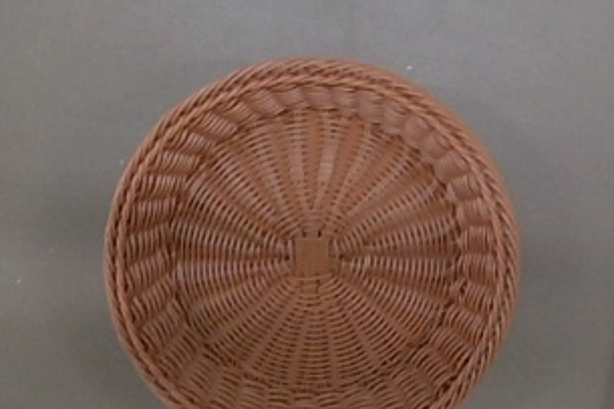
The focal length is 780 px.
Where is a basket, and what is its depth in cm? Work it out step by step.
Location: (313, 246)
Opposite edges: (107, 260), (518, 260)
Size in the image = 518 - 107 = 411 px
Real size ≈ 28.8 cm
Depth = focal length · real size / size in the image = 780 · 28.8 / 411 = 54.7 cm
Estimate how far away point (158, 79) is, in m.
0.58
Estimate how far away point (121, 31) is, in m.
0.58
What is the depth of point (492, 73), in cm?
59.0
